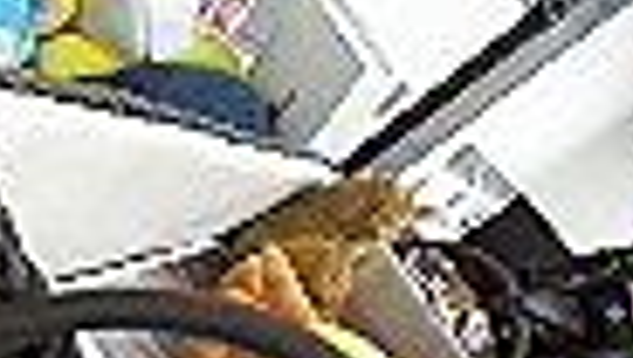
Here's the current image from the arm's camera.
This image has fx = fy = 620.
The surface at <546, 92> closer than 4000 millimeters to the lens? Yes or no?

yes

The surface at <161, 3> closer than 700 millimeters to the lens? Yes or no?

yes

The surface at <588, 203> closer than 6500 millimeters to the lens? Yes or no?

yes

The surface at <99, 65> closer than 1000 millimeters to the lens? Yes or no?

yes

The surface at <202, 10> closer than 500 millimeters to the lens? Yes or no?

no

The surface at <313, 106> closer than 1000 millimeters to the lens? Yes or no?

yes

